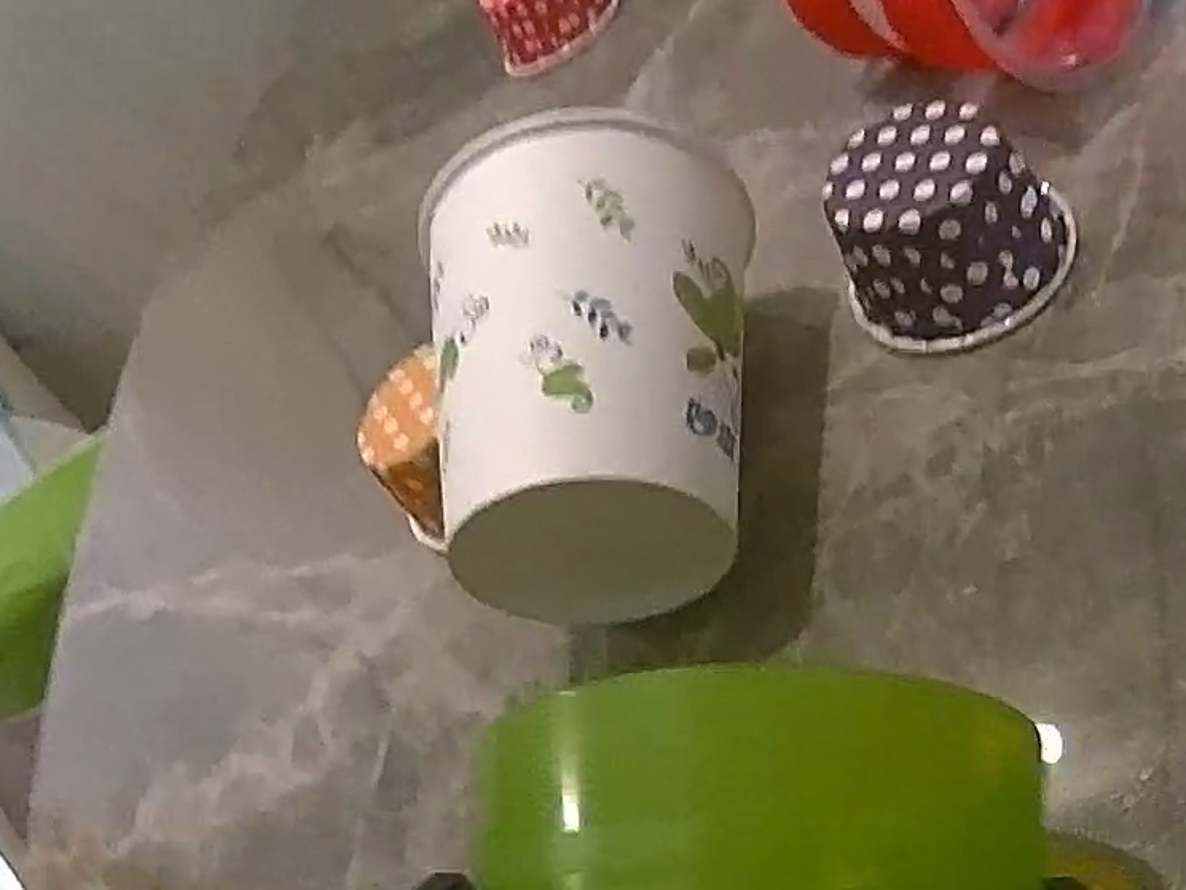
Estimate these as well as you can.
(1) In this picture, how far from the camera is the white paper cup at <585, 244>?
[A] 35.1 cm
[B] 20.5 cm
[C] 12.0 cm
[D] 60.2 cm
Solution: [B] 20.5 cm
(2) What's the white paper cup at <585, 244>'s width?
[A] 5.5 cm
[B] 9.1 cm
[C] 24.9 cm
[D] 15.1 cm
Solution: [A] 5.5 cm
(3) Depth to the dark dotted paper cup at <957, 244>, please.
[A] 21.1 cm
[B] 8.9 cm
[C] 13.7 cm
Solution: [A] 21.1 cm
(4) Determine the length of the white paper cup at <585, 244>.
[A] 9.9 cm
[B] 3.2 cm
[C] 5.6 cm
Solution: [A] 9.9 cm
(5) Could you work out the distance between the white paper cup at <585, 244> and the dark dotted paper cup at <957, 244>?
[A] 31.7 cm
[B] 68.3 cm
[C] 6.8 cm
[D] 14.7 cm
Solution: [C] 6.8 cm
